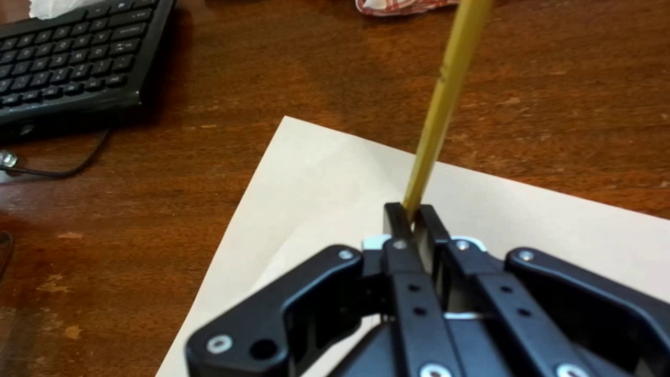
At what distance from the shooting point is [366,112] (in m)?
0.26

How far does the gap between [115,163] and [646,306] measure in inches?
12.60

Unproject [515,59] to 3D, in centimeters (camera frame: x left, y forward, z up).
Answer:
(-11.8, 25.6, 8.7)

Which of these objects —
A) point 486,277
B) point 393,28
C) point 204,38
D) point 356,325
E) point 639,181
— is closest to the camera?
point 486,277

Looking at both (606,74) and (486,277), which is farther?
(606,74)

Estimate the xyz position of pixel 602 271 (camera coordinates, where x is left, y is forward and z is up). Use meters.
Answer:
(-0.134, 0.194, -0.041)

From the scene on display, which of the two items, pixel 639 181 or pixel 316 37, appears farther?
pixel 316 37

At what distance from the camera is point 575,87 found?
0.24 m

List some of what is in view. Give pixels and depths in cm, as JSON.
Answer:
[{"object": "white paper sheet", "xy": [314, 173], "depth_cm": 25.3}]

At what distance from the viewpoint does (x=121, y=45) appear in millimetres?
305

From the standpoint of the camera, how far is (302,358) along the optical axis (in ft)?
0.33

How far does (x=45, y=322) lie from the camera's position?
25.1cm

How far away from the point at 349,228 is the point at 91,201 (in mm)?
195

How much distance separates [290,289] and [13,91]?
1.120 ft

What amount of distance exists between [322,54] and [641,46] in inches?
8.26

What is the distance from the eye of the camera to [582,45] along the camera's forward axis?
250 mm

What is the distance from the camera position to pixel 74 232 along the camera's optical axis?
0.28m

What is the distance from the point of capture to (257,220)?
0.814ft
